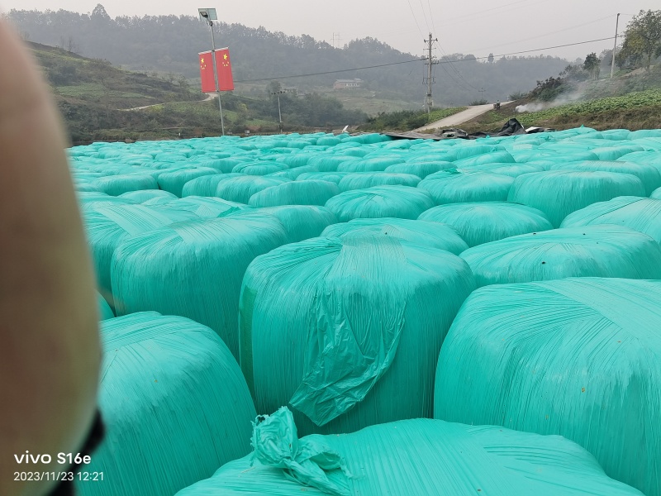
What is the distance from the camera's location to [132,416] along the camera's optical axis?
1148 mm

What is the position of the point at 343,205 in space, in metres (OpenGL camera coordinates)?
(0.09, 0.28, -3.08)

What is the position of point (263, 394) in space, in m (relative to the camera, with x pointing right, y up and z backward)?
(-0.24, -0.53, -1.68)

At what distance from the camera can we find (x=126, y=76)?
154ft

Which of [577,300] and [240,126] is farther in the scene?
[240,126]

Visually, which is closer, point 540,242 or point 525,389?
point 525,389

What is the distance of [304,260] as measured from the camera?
1679 millimetres

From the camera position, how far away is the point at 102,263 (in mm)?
2395

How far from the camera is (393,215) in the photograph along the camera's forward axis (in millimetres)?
2896

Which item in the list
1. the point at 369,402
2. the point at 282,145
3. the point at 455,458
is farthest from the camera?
the point at 282,145

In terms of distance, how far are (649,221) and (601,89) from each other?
109ft

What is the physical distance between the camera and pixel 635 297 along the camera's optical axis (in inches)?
50.0

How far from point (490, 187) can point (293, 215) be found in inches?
65.7

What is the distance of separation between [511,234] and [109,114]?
35.2 metres

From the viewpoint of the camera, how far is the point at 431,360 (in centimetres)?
154

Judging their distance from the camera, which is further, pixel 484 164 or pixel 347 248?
pixel 484 164

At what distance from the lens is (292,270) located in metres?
1.63

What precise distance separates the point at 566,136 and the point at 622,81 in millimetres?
25756

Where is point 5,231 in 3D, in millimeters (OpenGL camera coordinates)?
(-143, 7, -203)

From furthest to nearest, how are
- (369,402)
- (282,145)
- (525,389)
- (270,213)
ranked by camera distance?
(282,145)
(270,213)
(369,402)
(525,389)

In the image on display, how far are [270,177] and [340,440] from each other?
410 centimetres

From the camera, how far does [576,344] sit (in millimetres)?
1123

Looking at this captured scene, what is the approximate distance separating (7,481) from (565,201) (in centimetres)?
344
